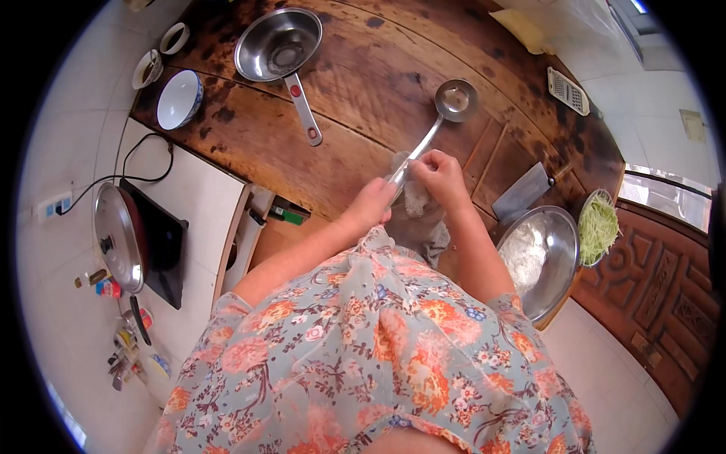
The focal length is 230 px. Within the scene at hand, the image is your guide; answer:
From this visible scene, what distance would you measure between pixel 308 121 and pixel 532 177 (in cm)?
50.9

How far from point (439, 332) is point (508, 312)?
0.186 meters

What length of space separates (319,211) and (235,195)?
19.6 cm

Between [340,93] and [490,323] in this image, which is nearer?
[490,323]

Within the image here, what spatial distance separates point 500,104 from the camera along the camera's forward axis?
40.2 cm

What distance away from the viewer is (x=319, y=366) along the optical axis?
0.420 feet

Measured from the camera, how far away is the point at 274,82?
0.376 metres

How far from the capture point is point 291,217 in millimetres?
1019

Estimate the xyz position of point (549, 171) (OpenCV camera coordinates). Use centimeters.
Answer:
(44.8, -18.0, 44.7)

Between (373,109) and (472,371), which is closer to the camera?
(472,371)

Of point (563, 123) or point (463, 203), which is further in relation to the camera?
point (563, 123)

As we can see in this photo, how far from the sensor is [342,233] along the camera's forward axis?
30.5cm

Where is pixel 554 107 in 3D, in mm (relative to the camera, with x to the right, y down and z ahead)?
(473, -354, 391)

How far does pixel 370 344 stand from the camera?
131mm

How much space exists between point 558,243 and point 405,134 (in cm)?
47.4

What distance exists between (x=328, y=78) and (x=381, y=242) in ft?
1.233

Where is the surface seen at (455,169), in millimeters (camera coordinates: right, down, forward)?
(123, -110, 324)

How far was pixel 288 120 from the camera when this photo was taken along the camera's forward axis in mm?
408

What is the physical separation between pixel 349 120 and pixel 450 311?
1.306 feet

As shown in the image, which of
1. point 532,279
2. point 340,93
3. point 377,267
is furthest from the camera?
point 532,279

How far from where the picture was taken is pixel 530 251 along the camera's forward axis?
0.463m

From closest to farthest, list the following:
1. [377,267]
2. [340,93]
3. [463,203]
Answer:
1. [377,267]
2. [463,203]
3. [340,93]

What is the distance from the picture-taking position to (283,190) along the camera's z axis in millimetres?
447
